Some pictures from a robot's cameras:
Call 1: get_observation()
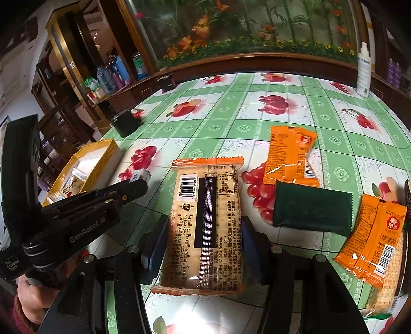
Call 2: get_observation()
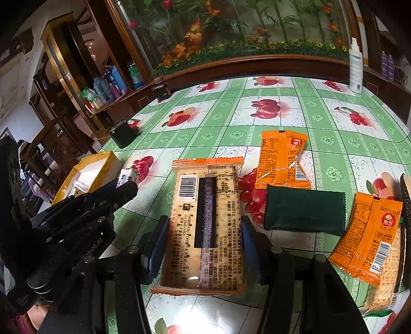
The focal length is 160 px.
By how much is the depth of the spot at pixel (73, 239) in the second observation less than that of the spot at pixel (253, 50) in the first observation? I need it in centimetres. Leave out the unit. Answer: 74.3
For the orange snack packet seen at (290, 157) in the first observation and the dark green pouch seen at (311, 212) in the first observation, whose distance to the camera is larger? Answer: orange snack packet
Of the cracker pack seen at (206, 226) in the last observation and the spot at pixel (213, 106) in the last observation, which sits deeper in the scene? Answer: spot at pixel (213, 106) in the last observation
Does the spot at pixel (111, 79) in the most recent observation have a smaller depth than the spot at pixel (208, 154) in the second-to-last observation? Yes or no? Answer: no
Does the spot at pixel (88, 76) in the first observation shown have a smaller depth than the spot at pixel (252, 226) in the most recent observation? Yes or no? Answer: no
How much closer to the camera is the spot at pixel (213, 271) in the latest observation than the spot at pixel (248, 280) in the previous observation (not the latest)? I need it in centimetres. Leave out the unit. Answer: 2.1
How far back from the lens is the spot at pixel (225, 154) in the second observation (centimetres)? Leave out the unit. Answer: 22.9
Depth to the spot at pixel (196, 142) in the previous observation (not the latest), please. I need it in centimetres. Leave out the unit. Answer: 25.0
